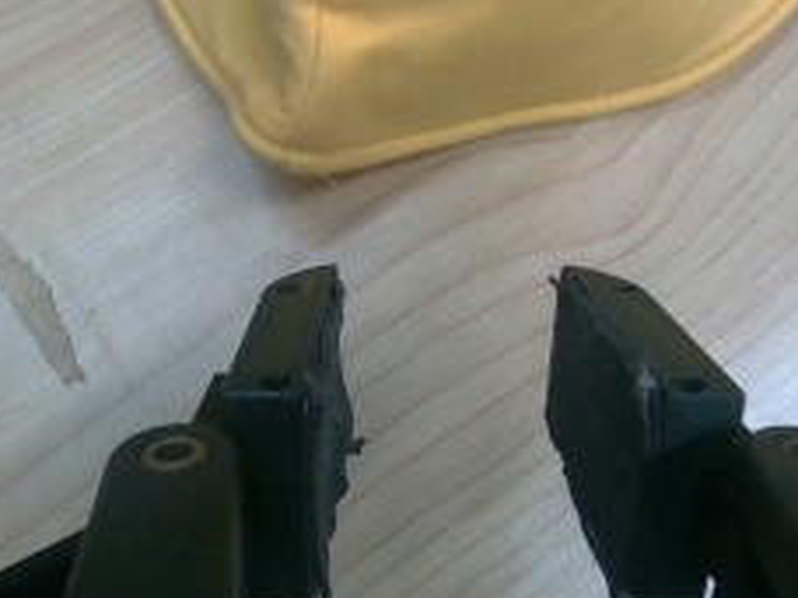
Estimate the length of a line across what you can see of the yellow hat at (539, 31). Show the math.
Actual span: about 13.2 cm
Edges: (176, 31), (771, 31)
Apparent span = 771 - 176 = 595 px
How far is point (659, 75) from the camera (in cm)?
16.4
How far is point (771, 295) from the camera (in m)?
0.162
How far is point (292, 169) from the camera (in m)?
0.148
